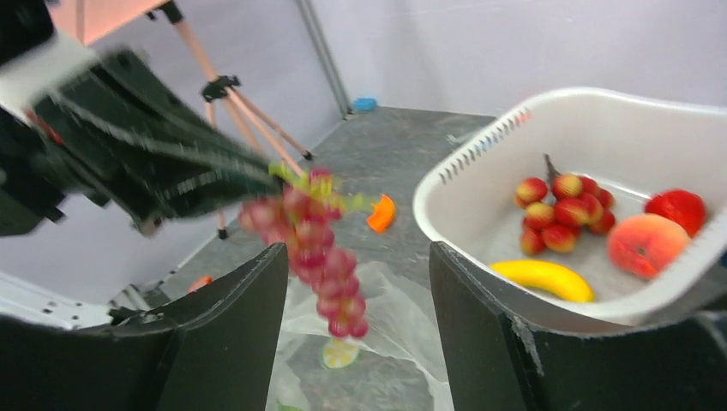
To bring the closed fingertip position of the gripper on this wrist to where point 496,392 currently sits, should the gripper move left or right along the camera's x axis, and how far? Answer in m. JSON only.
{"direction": "right", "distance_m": 0.030}

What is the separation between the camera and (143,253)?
2.650ft

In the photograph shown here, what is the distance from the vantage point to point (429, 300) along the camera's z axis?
52.8 centimetres

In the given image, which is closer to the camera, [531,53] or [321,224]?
[321,224]

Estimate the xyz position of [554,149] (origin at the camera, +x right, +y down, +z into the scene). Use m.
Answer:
(0.301, -0.090, 0.577)

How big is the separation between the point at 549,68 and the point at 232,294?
749mm

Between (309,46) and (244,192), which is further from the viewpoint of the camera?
(309,46)

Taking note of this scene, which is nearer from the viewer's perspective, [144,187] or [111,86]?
[111,86]

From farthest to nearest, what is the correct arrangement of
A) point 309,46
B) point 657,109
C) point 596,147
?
point 309,46 → point 596,147 → point 657,109

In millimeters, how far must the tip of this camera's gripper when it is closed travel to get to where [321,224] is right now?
82

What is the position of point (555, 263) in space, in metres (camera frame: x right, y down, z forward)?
(0.245, 0.071, 0.466)

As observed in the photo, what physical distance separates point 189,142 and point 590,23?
0.654 metres

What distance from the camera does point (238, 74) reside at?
33.88 inches

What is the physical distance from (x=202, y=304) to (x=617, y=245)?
0.497 metres

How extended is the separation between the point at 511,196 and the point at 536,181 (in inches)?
3.15

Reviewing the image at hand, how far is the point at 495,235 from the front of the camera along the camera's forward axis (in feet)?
1.858

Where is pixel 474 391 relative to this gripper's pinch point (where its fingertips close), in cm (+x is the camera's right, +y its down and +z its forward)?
(2.9, 2.9, -5.7)

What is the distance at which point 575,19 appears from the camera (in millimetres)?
597

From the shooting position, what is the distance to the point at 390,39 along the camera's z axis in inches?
33.82

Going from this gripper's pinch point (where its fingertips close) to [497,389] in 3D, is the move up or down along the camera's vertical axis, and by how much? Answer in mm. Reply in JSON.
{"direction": "down", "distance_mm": 21}

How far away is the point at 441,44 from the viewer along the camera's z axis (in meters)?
0.782

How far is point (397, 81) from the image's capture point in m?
0.933

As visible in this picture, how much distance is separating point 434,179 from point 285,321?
0.319 meters

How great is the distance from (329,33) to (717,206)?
2.840 ft

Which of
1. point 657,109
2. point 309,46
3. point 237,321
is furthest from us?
point 309,46

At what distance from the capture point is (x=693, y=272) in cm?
29.6

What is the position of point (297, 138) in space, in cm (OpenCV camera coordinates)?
(-17.4, -18.8, 101.1)
